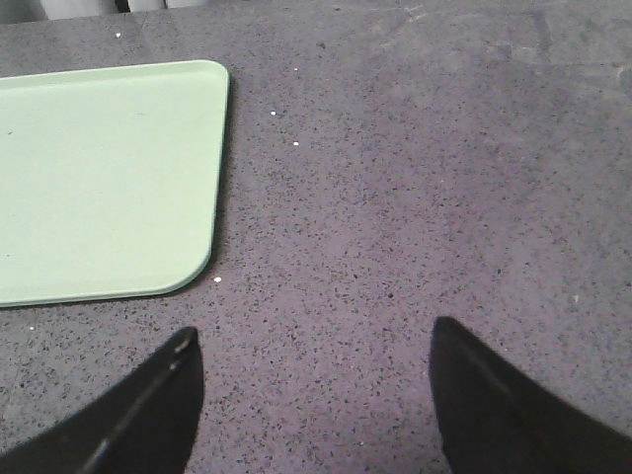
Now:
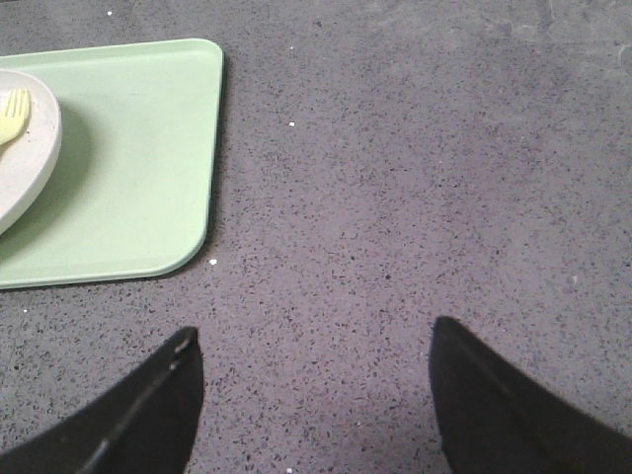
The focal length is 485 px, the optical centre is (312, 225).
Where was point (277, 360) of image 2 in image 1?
[281, 379]
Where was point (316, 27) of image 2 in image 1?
[320, 48]
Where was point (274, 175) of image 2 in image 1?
[278, 194]
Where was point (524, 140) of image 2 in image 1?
[525, 160]
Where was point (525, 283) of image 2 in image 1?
[527, 303]
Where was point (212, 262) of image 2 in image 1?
[217, 280]
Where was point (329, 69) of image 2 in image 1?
[332, 90]
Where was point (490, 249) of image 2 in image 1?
[491, 268]
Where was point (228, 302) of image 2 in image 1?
[232, 320]
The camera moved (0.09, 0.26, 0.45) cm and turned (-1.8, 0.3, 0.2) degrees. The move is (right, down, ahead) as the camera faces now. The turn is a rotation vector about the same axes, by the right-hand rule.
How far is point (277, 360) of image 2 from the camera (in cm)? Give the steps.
Same point in image 1: (281, 379)
Lens distortion: small
With the camera's turn undone = (281, 379) rotated by (1.8, -0.3, -0.2) degrees = (279, 363)
Disparity in y = 363 - 360 = 3 px, too small to triangulate
Depth by eye ≈ 28.6 cm
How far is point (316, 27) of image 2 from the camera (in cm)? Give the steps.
Same point in image 1: (320, 48)
Lens distortion: small
With the camera's turn undone = (320, 48) rotated by (1.8, -0.3, -0.2) degrees = (317, 31)
Disparity in y = 31 - 27 = 4 px, too small to triangulate
Depth by eye ≈ 49.5 cm
